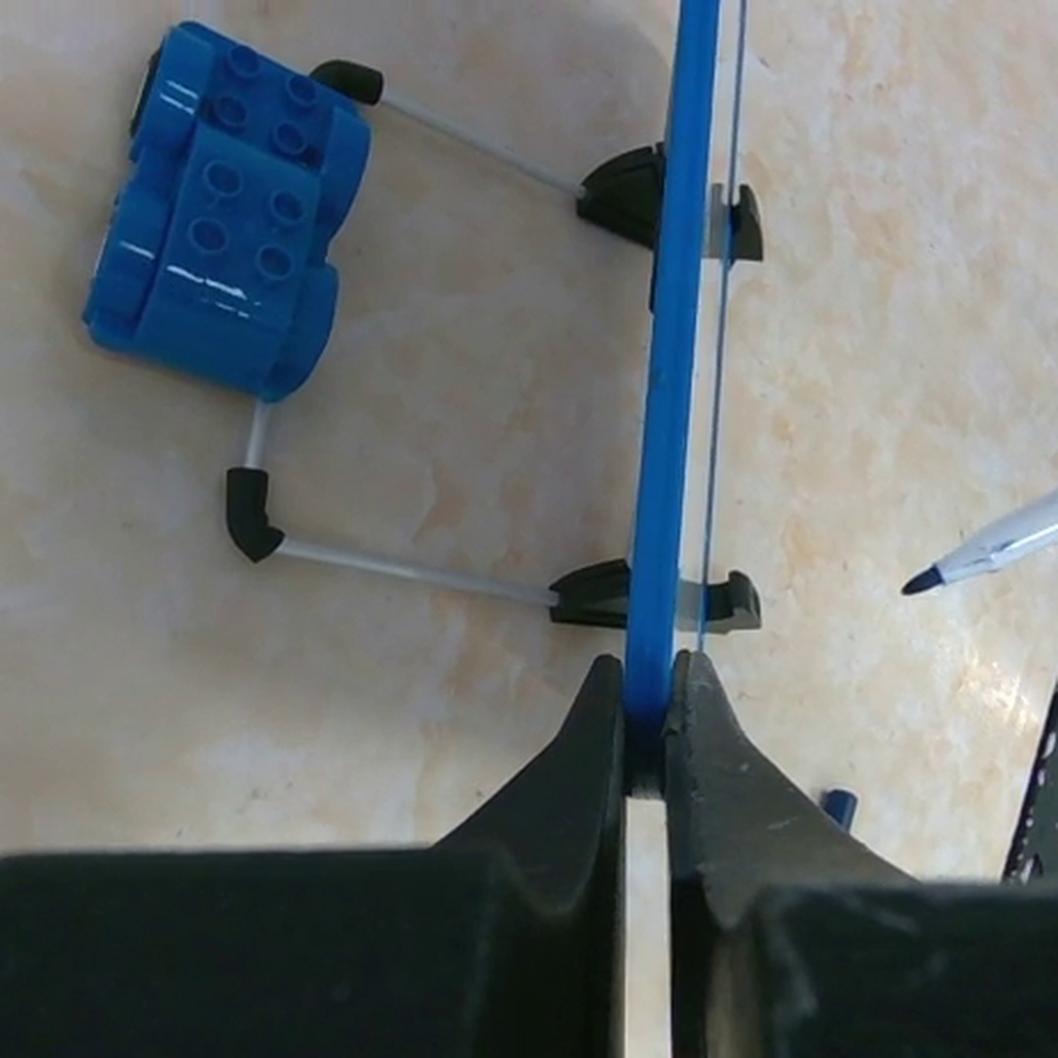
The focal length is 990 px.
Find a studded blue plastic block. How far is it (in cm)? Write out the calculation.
Position in the image: (214, 280)
Edges: (193, 372), (277, 65)
Span in the image = √((277 - 193)² + (372 - 65)²) = 318 px
Real span ≈ 8.2 cm
Depth = focal length · real span / span in the image = 990 · 8.2 / 318 = 25.5 cm
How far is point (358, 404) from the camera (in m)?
0.298
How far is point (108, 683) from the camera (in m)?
0.246
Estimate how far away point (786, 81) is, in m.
0.446
